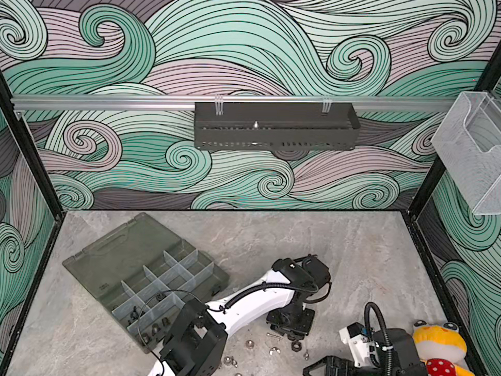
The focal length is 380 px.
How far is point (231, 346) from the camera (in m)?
0.939
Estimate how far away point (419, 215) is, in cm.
126.2
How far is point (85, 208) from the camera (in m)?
1.263
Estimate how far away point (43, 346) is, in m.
0.937
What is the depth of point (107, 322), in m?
0.976
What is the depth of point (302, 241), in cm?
116.2
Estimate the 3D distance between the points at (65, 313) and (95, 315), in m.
0.082
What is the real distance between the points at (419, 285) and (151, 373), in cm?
79.7
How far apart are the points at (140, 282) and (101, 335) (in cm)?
17.5
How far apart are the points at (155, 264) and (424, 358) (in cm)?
72.5
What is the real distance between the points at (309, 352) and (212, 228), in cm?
48.3
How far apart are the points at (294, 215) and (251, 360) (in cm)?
52.4
